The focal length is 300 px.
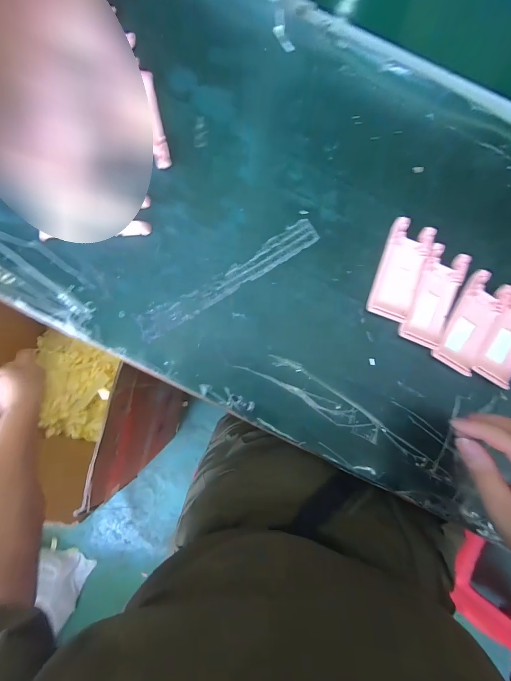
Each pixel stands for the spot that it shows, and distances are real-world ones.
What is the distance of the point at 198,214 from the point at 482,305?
1.007 feet

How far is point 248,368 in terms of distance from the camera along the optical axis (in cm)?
29.3

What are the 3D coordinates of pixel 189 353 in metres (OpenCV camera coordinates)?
(-0.064, 0.013, 0.290)

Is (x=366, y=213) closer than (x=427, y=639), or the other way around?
(x=427, y=639)

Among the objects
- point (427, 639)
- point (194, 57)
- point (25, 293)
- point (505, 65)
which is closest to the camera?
point (427, 639)

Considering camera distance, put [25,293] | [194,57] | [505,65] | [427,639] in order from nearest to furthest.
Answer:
1. [427,639]
2. [25,293]
3. [194,57]
4. [505,65]

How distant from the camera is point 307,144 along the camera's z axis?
1.051 ft

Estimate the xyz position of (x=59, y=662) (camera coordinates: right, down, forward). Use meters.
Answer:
(-0.100, 0.165, 0.151)

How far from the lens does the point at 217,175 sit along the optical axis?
0.31 meters

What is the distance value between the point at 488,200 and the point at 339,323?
0.738 ft

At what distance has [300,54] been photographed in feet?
1.06

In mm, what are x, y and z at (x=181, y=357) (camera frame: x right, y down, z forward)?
(-72, 16, 290)

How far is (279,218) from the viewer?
311 millimetres

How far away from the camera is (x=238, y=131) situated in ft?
1.04

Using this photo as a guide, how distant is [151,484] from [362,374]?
3.035 feet

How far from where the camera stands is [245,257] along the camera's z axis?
0.30 m

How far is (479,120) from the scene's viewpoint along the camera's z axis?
315mm

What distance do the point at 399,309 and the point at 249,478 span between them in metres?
0.26

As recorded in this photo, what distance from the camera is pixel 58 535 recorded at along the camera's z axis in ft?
3.07

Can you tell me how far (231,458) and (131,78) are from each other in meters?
0.46

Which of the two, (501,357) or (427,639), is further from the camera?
(501,357)

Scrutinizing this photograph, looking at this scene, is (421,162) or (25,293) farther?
(421,162)

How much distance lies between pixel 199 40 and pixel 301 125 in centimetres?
14.9
